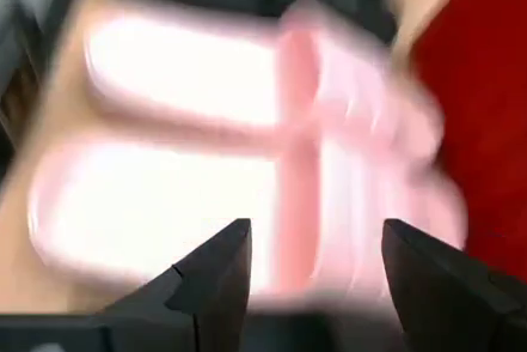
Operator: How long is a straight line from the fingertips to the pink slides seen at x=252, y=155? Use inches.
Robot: 6.0 in
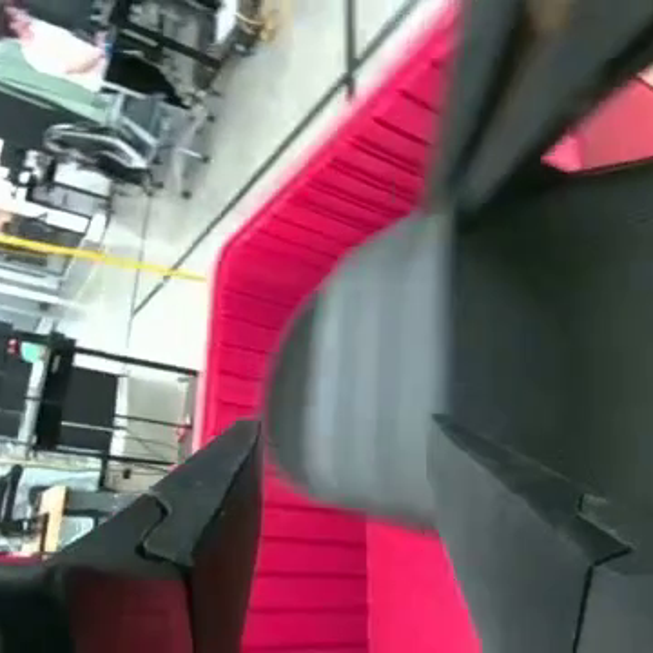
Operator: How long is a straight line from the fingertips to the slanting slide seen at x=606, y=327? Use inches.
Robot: 2.8 in
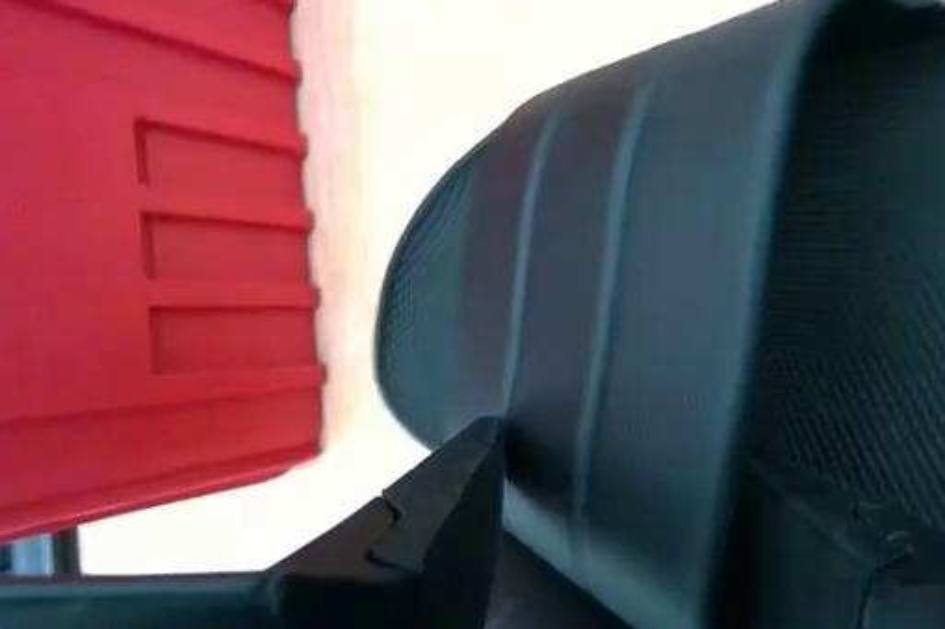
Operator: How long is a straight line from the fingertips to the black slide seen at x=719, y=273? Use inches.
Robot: 1.6 in
